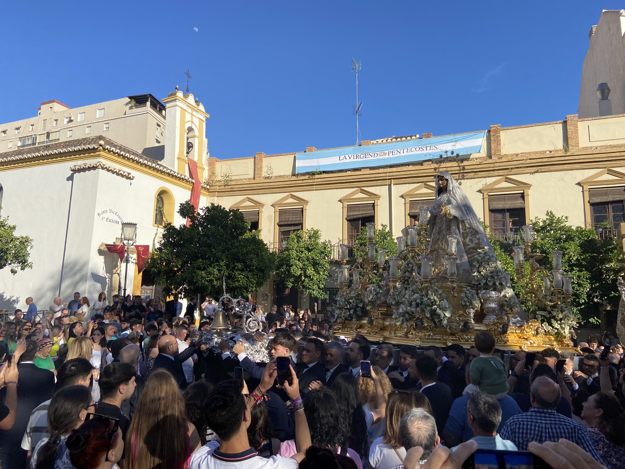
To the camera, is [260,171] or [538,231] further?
[260,171]

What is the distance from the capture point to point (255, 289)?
18.3 meters

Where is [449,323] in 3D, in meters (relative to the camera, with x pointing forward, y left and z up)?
(8.48, -2.47, -1.60)

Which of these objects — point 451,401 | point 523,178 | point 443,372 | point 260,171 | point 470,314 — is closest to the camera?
point 451,401

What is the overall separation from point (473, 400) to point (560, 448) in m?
1.22

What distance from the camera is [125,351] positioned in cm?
478

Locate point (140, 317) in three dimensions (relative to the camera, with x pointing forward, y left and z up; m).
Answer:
(13.14, 4.77, -2.32)

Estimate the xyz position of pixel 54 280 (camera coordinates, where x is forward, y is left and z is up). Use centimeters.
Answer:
(1881, 1028, -181)

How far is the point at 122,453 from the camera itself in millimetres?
2609

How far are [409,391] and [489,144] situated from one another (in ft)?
69.8

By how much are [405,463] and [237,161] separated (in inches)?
980

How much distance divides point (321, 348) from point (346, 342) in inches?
130

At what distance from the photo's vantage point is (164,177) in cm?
2161

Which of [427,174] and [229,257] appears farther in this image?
[427,174]

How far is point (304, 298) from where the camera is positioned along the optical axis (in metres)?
22.9

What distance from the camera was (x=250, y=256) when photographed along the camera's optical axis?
17.8 metres

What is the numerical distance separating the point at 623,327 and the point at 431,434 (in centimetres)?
785

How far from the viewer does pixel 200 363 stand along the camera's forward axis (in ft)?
17.9

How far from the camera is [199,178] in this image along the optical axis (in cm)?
2409

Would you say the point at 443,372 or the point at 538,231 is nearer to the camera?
the point at 443,372

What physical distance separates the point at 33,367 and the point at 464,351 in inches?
195

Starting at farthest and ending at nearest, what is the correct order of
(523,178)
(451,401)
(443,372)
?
(523,178), (443,372), (451,401)

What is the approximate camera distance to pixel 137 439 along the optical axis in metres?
2.82
